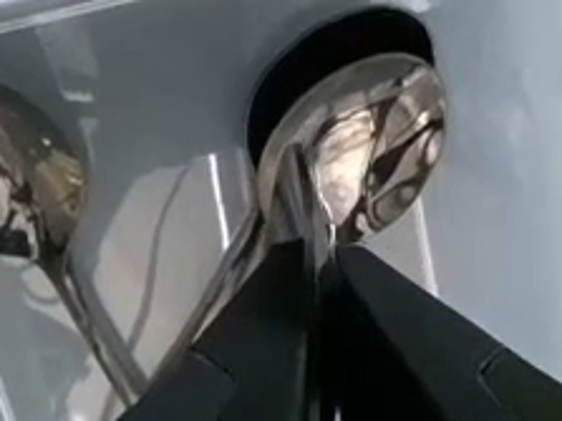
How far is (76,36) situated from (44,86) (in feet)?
0.049

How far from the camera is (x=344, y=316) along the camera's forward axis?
0.309ft

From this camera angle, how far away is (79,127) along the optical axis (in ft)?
0.677

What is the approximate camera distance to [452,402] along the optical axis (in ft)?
0.223

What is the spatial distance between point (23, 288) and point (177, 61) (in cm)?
7.3

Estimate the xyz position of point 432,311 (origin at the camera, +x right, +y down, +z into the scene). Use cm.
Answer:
(1.6, 1.0, 8.6)

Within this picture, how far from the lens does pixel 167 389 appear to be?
0.225 ft

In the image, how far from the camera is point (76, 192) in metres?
0.202

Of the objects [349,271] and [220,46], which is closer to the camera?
[349,271]

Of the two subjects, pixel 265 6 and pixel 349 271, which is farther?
pixel 265 6

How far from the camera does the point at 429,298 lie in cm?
8.9

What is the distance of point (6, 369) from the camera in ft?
0.733

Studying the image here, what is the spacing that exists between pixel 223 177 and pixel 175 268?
0.091 ft

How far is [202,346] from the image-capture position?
7.7 centimetres

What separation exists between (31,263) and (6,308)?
1.4cm

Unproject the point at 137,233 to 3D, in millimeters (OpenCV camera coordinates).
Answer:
(-38, 6, 218)

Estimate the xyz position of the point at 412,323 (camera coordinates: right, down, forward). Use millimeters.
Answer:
(13, 11, 82)

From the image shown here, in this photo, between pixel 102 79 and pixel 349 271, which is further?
pixel 102 79

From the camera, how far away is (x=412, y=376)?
74 mm
